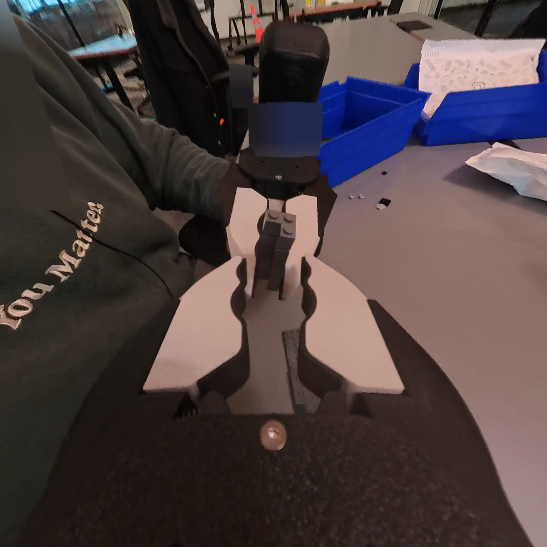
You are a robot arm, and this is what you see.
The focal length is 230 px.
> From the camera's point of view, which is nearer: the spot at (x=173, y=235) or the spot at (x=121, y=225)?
spot at (x=121, y=225)
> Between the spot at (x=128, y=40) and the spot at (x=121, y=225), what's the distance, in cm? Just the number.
388
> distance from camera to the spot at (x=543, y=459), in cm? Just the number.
19
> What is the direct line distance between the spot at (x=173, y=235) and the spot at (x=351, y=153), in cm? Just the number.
34
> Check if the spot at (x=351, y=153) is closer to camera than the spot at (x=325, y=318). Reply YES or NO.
NO.
